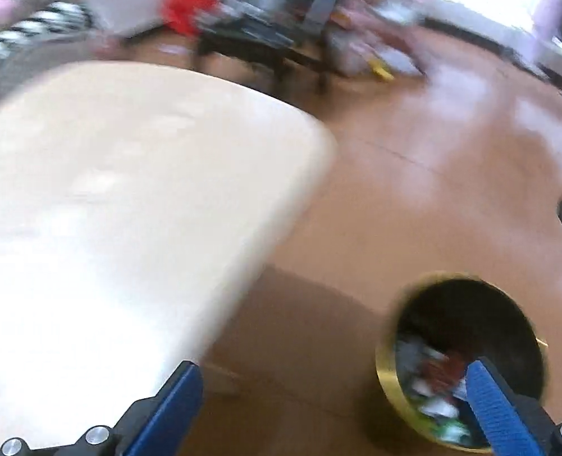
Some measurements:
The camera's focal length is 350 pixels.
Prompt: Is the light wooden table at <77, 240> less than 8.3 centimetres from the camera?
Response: no

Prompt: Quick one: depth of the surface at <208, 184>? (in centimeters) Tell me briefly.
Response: 24 centimetres from the camera.

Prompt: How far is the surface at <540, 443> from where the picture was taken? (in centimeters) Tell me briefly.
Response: 5 centimetres from the camera.

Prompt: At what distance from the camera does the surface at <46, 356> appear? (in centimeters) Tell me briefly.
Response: It's about 15 centimetres away.

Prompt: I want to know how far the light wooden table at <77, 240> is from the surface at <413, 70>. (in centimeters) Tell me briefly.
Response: Roughly 185 centimetres in a straight line.

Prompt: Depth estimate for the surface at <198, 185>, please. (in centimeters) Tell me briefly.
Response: Roughly 24 centimetres.

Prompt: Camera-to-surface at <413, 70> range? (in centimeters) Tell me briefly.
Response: Close to 163 centimetres.

